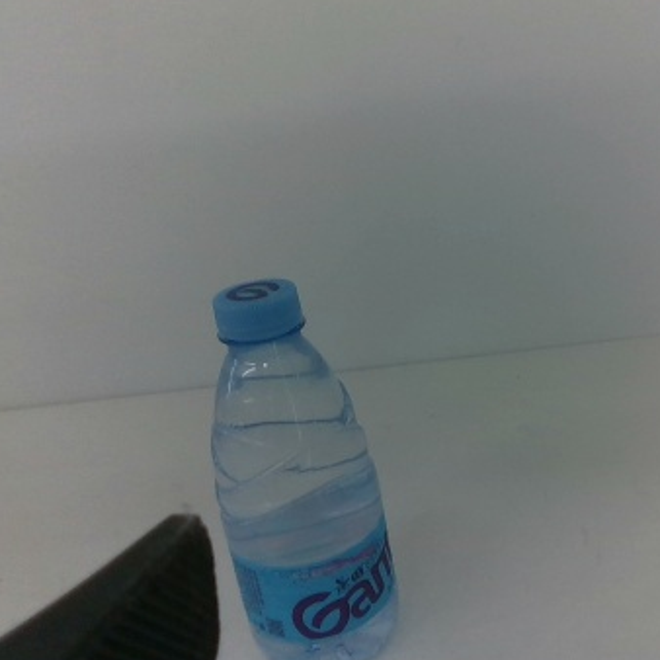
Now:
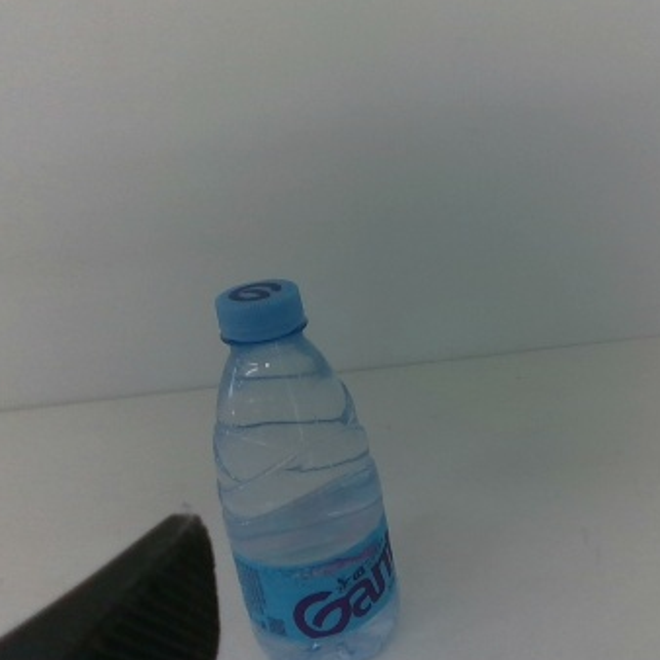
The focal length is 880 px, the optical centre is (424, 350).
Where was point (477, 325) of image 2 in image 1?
[477, 324]
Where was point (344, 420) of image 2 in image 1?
[343, 420]
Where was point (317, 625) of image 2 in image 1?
[315, 626]
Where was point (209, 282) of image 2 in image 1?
[207, 281]
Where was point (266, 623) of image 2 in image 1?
[265, 625]
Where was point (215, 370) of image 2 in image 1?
[213, 369]
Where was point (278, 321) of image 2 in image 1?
[276, 320]
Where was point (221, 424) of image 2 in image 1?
[219, 424]
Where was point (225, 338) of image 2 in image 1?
[223, 338]
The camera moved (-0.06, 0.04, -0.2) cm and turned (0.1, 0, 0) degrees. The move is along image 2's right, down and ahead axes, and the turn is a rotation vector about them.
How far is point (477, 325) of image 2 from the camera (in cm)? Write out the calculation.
In image 1: (477, 324)
Lens distortion: small
With the camera's turn undone = (477, 324) rotated by (-0.1, 0, 0) degrees = (477, 326)
Shift in y = 326 - 325 = 1 px, too small to triangulate
Depth ≈ 65.6 cm
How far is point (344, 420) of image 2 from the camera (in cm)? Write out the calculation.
In image 1: (343, 420)
Lens distortion: small
With the camera's turn undone = (343, 420) rotated by (-0.1, 0, 0) degrees = (343, 422)
Shift in y = 422 - 420 = 2 px, too small to triangulate
Depth ≈ 35.6 cm
